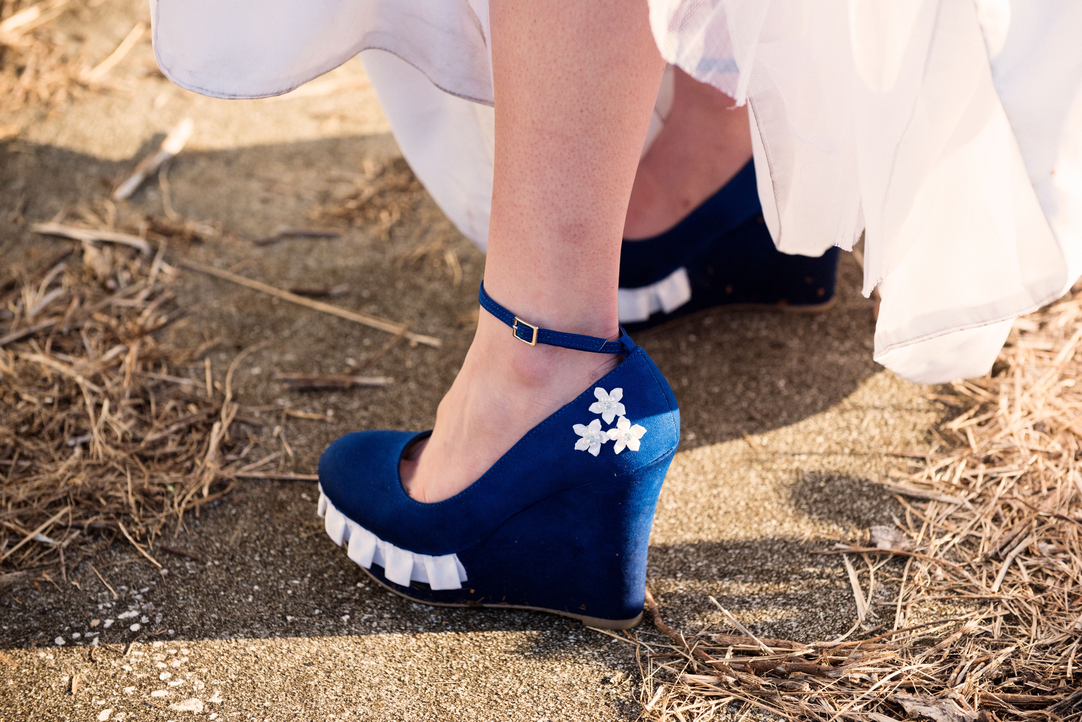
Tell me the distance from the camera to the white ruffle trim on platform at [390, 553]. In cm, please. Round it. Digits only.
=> 66
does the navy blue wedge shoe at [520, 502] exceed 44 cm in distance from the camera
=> Yep.
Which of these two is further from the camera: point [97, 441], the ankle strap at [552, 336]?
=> point [97, 441]
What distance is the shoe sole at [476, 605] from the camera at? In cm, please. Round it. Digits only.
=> 67
